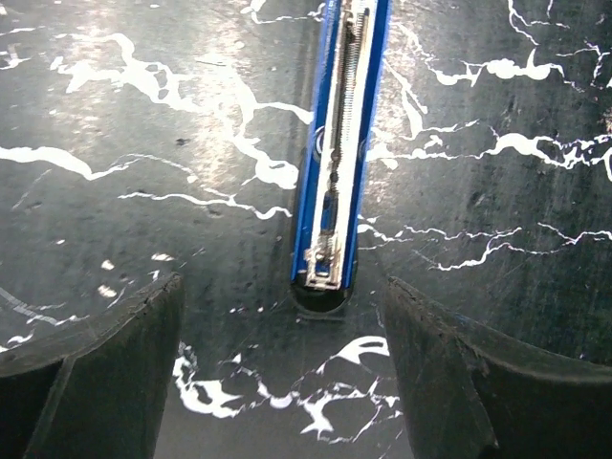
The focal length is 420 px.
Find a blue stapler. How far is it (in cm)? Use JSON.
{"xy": [357, 18], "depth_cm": 17.3}
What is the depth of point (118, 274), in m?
0.182
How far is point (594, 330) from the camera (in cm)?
19.4
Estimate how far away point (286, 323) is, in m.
0.187
